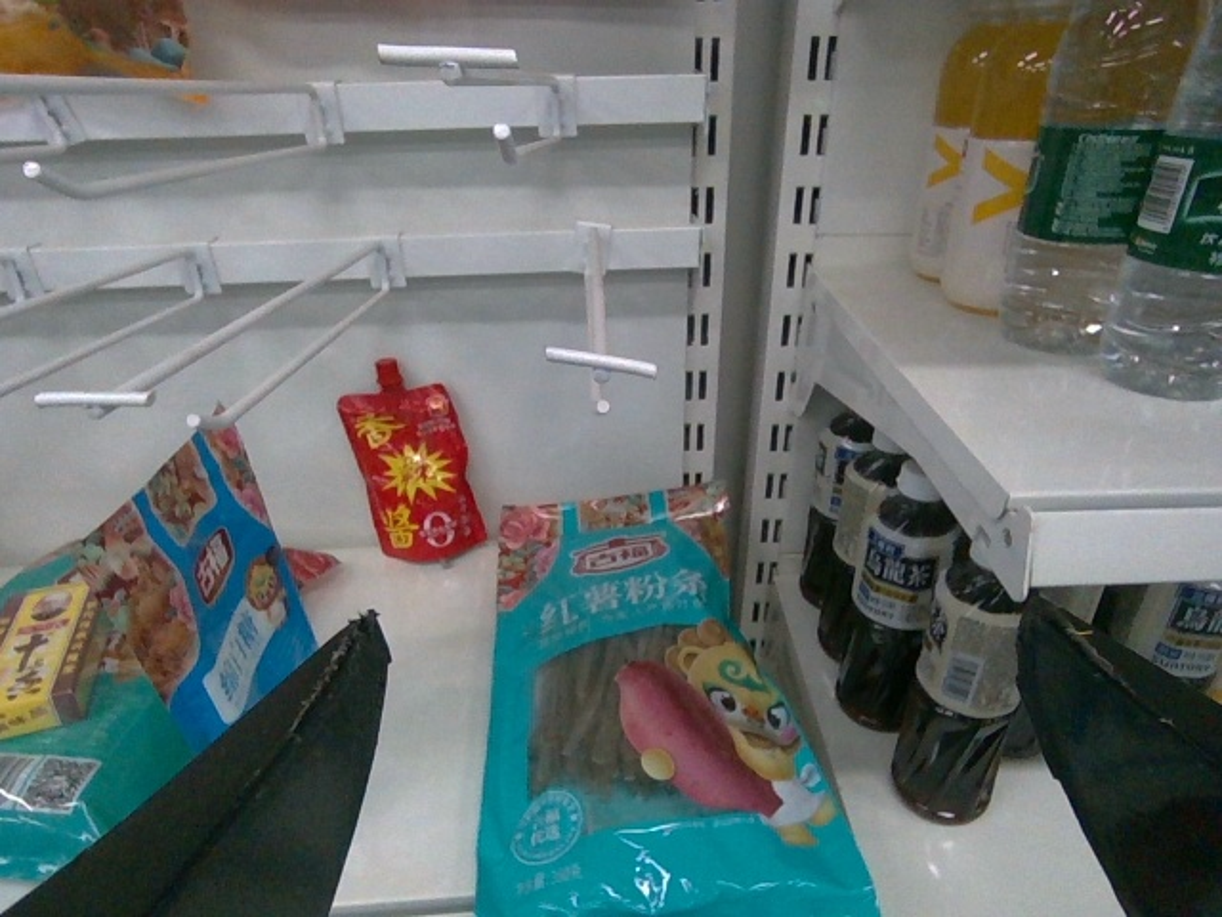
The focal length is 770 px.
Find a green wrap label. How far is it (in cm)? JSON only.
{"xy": [1089, 176], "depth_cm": 37.6}
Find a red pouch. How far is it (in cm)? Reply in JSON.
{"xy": [405, 434], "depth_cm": 62.7}
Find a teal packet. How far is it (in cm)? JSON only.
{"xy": [655, 784], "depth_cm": 41.4}
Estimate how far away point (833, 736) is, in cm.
56.5
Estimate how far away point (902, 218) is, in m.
0.583
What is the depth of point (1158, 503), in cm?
29.4
